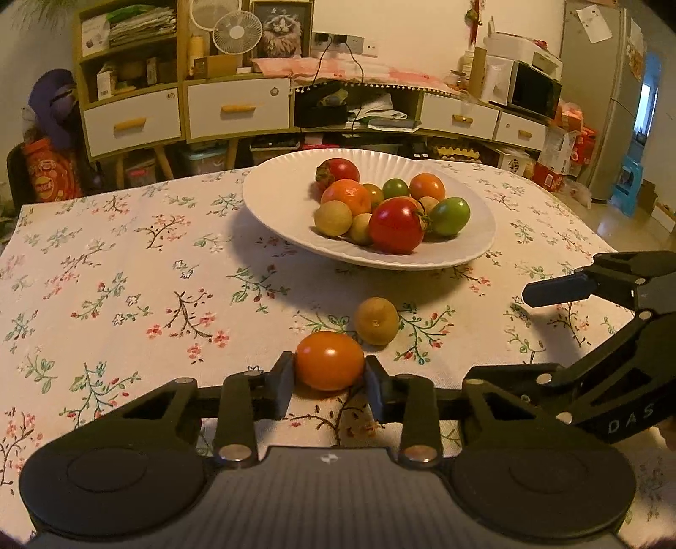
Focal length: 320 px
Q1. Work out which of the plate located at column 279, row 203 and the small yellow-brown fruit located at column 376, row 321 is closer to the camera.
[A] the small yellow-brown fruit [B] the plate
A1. A

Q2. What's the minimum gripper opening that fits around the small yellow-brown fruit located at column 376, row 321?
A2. 2.7 cm

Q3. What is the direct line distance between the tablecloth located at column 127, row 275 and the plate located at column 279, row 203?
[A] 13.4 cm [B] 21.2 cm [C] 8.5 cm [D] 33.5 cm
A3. A

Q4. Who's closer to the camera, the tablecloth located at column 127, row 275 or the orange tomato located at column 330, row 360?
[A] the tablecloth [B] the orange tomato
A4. B

